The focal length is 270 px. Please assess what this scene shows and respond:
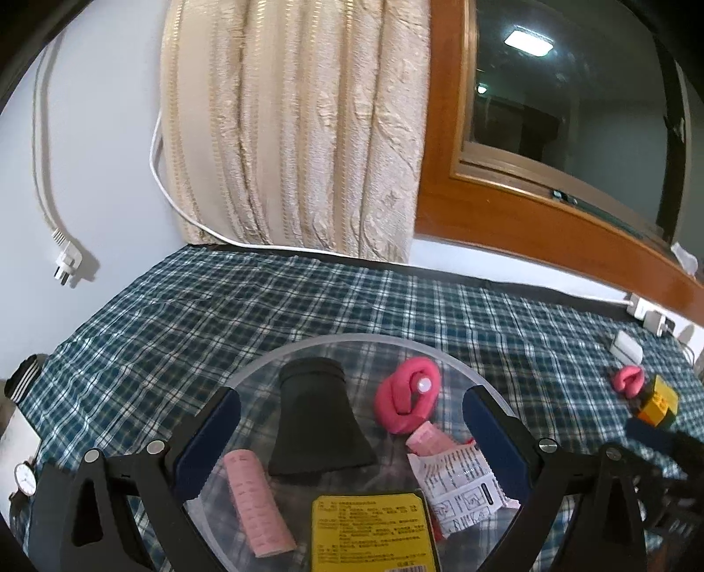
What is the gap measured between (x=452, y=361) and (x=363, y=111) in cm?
32.2

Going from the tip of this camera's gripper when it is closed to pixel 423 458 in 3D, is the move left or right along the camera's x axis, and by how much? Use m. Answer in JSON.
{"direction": "right", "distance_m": 0.044}

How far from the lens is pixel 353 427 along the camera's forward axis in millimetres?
165

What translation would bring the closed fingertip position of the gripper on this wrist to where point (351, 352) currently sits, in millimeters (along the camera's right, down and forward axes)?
(-2, 3, 107)

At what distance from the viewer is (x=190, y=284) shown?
0.34m

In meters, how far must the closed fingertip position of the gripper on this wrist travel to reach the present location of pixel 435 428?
0.08

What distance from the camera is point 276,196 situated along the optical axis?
0.38 meters

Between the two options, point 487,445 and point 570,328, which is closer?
point 487,445

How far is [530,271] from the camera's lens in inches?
15.78

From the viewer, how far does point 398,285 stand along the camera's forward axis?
0.39m

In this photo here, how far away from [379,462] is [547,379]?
0.21m

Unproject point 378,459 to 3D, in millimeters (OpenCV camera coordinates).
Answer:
(18, 107, 172)

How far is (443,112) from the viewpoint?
0.972 ft

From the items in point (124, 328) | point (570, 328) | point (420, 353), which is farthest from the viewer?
point (570, 328)

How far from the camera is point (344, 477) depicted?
160 mm

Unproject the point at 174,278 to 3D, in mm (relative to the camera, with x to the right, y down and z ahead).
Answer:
(-284, -49, 359)

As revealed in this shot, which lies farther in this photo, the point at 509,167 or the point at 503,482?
the point at 509,167

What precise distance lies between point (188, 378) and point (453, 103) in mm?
470

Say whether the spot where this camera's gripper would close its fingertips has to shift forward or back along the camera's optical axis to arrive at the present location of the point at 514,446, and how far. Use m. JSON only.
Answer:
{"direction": "back", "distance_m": 0.065}

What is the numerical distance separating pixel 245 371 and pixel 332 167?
0.29 meters

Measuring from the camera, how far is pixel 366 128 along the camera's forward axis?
1.002 ft

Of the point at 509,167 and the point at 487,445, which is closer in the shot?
the point at 487,445

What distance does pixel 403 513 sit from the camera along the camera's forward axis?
0.11 meters

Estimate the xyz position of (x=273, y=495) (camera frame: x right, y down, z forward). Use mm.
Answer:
(-53, 123, 143)

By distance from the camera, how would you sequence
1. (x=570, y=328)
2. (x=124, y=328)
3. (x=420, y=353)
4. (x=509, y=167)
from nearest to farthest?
(x=420, y=353) → (x=124, y=328) → (x=570, y=328) → (x=509, y=167)

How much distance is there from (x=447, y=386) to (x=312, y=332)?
0.488 ft

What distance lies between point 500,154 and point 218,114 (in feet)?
1.64
